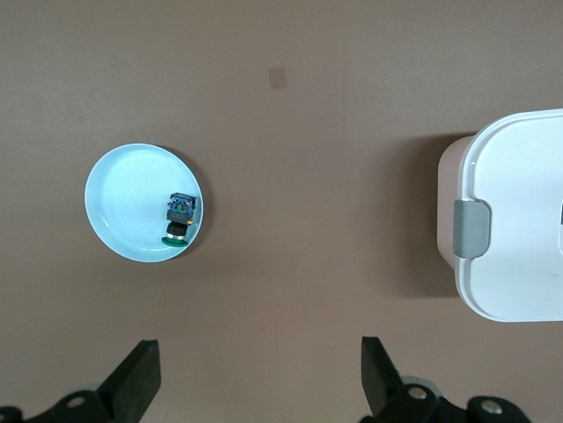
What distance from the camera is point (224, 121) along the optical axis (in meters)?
0.51

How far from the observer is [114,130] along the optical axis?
20.37 inches

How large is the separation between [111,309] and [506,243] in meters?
0.59

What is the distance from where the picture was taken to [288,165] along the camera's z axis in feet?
1.69

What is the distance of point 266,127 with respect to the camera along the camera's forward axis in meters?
0.51

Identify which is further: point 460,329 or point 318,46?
point 460,329

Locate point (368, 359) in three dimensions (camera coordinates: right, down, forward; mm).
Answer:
(33, 57, 135)

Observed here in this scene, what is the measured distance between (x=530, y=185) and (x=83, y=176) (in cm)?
60.2

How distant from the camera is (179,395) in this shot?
1.991 ft

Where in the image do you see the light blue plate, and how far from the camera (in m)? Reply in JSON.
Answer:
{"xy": [123, 198], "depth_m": 0.538}

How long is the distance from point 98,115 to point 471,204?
524 mm

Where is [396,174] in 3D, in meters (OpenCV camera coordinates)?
(0.168, -0.061, 0.510)

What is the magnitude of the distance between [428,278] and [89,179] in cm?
55.0

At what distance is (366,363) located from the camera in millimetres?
140

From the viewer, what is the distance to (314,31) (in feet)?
1.56

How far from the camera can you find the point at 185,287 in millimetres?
564

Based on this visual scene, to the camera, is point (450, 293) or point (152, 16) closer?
point (152, 16)

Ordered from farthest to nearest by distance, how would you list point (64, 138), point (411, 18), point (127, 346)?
point (127, 346), point (64, 138), point (411, 18)
